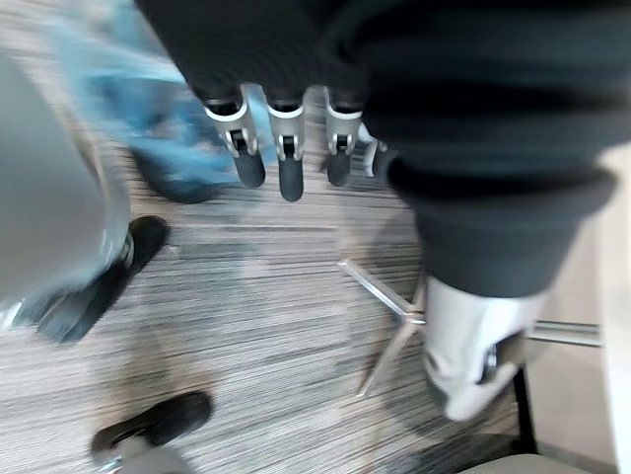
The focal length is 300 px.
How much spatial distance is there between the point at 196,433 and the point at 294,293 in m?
0.313

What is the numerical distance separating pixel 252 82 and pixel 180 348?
57.8cm

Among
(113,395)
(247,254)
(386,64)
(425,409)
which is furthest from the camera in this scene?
(425,409)

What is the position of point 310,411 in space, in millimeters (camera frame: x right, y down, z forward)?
(-36, 366, 652)

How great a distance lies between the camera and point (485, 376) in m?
0.073

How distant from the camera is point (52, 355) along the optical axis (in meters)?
0.451

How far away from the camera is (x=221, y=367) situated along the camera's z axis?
574 mm

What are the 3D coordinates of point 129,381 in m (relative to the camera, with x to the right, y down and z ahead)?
(-0.330, 0.231, 0.497)

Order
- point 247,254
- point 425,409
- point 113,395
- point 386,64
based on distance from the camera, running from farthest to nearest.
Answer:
point 425,409, point 247,254, point 113,395, point 386,64

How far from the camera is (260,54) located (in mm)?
62

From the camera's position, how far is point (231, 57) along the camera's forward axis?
65mm

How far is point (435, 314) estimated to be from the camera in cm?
7.3

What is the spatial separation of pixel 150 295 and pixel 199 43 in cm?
56.4

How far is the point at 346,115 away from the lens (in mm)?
130

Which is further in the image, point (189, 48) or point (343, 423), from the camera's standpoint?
point (343, 423)

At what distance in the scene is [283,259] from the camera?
67.3 centimetres

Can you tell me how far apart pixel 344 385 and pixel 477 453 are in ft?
1.737

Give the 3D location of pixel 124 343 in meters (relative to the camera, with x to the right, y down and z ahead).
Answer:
(-0.340, 0.167, 0.500)

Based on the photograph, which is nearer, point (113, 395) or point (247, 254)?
point (113, 395)

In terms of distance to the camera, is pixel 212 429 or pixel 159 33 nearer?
pixel 159 33

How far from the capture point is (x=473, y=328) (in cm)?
6.7

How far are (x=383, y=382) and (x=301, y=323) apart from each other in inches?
10.93

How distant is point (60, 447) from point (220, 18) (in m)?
0.643
